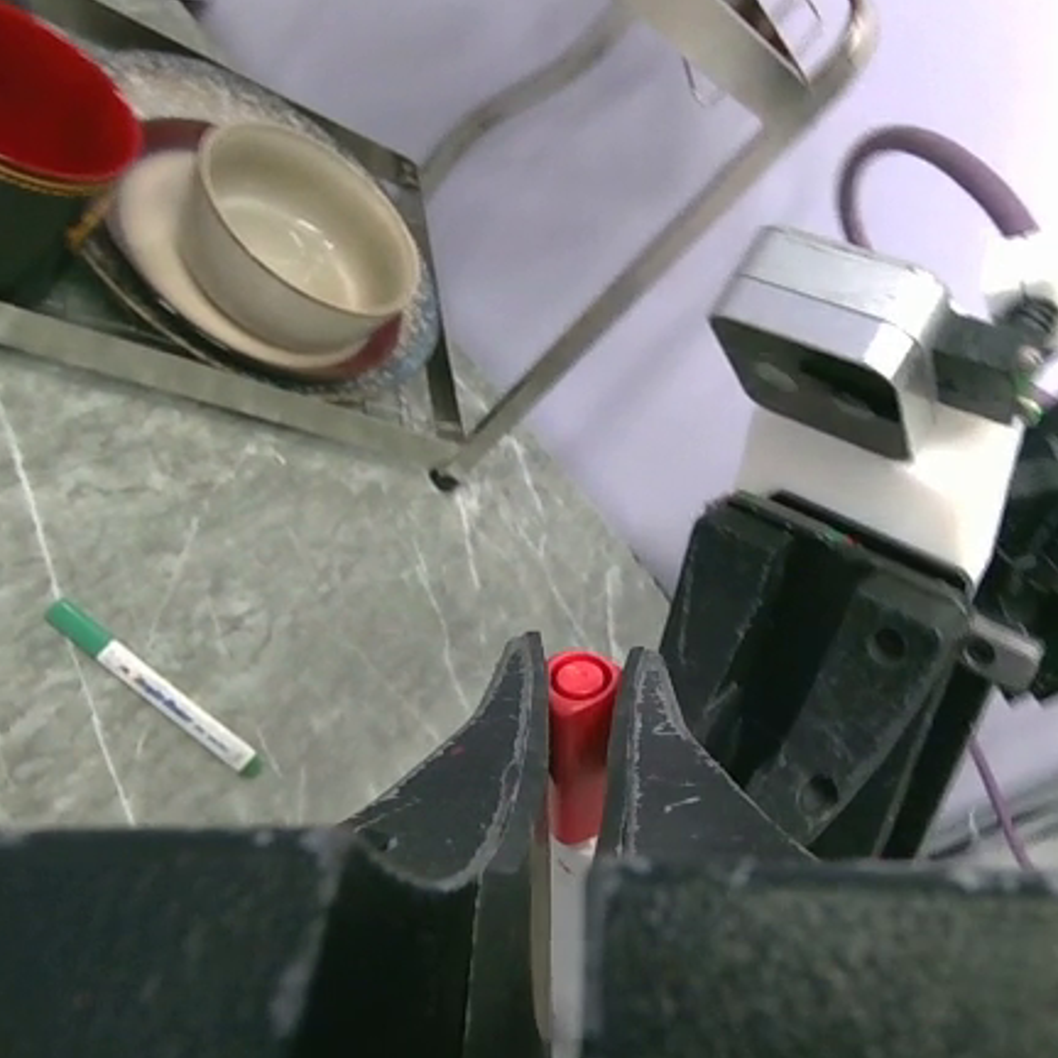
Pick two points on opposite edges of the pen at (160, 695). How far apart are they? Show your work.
Real size ≈ 12.3 cm
Opposite edges: (50, 605), (255, 772)
Size in the image = √((255 − 50)² + (772 − 605)²) = 264 px
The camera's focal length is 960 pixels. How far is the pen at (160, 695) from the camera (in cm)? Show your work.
Depth = focal length × real size ÷ size in the image = 960 × 12.3 ÷ 264 = 44.7 cm
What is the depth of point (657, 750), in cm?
9.9
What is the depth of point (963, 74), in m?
0.664
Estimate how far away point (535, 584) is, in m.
0.720
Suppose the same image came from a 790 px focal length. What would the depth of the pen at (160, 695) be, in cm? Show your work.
Depth = focal length × real size ÷ size in the image = 790 × 12.3 ÷ 264 = 36.8 cm
